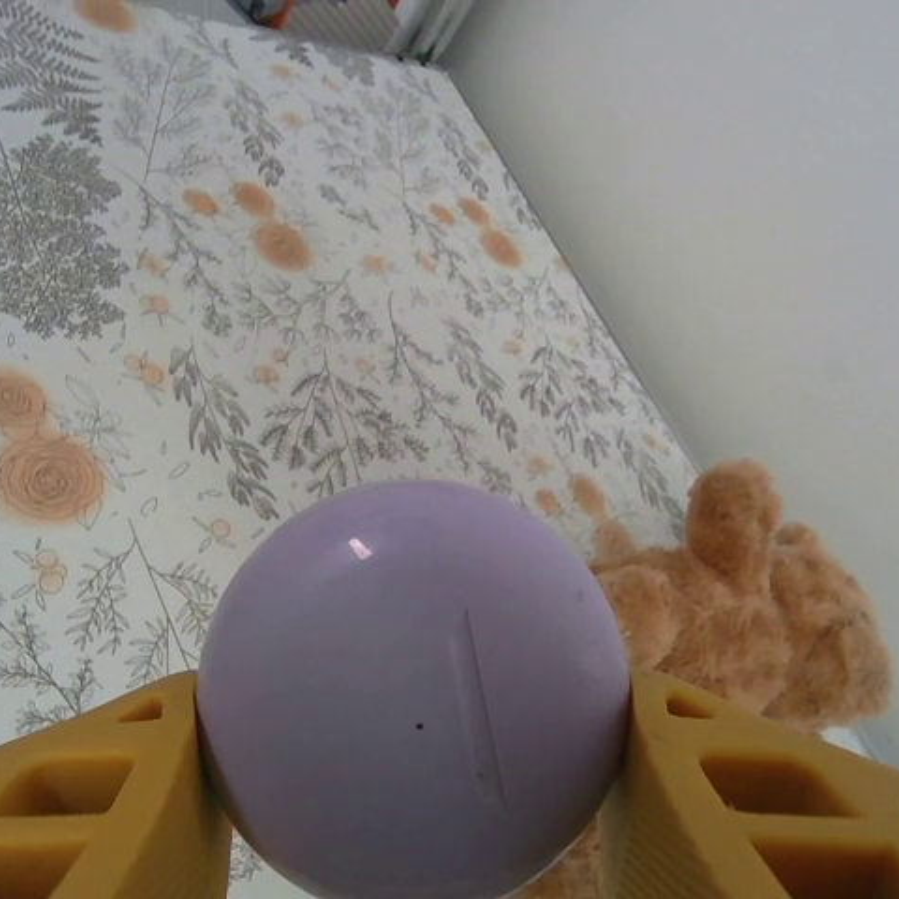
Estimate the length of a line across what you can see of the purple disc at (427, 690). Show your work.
True size ~ 4.7 cm
Edges: (199, 690), (628, 690)
Size in the image = 628 - 199 = 429 px
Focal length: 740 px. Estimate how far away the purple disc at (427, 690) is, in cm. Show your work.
Depth = focal length * true size / size in the image = 740 * 4.7 / 429 = 8.1 cm
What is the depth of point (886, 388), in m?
0.513
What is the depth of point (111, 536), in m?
0.324
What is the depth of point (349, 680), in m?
0.076
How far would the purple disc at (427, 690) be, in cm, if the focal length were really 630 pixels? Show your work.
Depth = focal length * true size / size in the image = 630 * 4.7 / 429 = 6.9 cm
